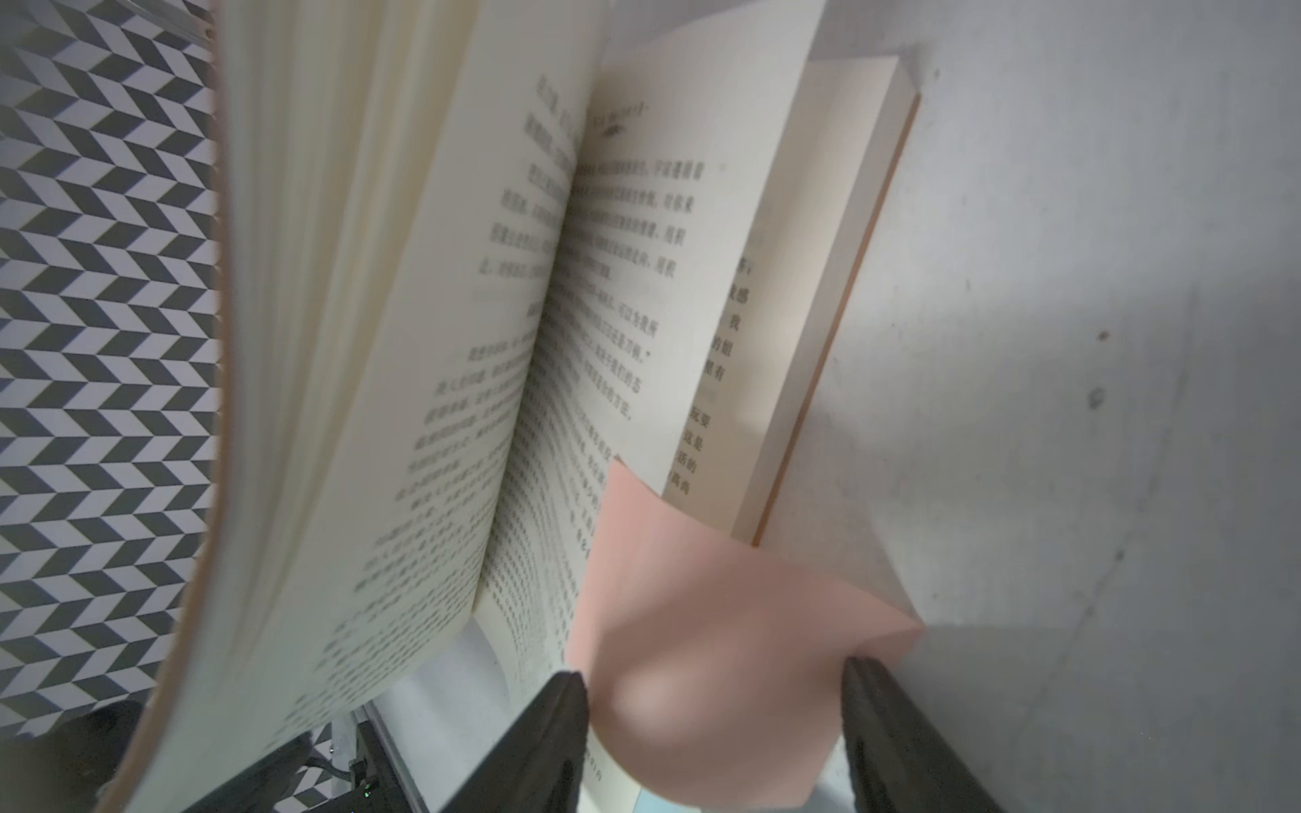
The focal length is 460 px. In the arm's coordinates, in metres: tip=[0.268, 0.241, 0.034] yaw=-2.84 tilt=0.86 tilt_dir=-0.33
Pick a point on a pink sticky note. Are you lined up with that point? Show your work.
Pink sticky note: pixel (719, 618)
Going straight down, the gripper lands at: (666, 676)
Offset right in the picture ≈ 0.011 m
Offset up in the picture ≈ 0.013 m
Picture right, in the arm's axes = (cos(yaw), sin(yaw)) = (cos(-2.84), sin(-2.84)) = (-0.955, -0.297)
Picture up, in the arm's axes = (-sin(yaw), cos(yaw)) = (0.297, -0.955)
Move = offset right × picture right + offset up × picture up = 0.011 × (-0.955, -0.297) + 0.013 × (0.297, -0.955) = (-0.007, -0.016) m
Target = tip + move = (0.268, 0.241) + (-0.007, -0.016) = (0.261, 0.225) m
Distance to move = √((-0.007)² + (-0.016)²) = 0.017 m
Lined up (within 0.02 m)? 0.017 < 0.02, so yes
